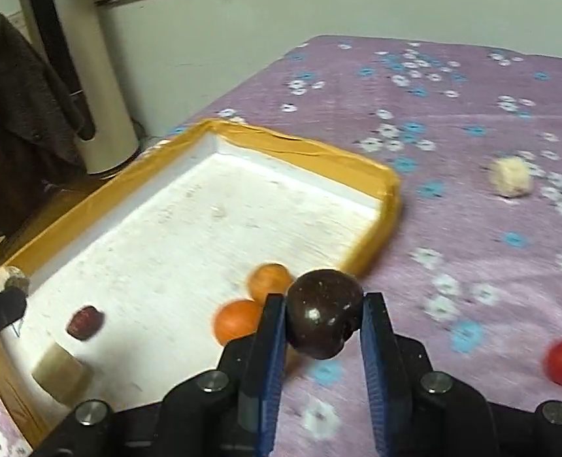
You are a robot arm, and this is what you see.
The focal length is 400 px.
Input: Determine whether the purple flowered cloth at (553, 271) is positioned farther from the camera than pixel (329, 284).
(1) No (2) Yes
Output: 2
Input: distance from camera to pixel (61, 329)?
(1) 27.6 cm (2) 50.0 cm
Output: 1
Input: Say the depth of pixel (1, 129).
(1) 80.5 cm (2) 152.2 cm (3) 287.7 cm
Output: 1
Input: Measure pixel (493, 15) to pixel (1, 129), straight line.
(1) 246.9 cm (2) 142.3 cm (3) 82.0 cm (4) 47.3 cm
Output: 2
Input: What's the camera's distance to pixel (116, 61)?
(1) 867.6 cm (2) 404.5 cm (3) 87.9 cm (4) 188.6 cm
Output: 4
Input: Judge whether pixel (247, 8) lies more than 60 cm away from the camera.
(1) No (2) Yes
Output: 2
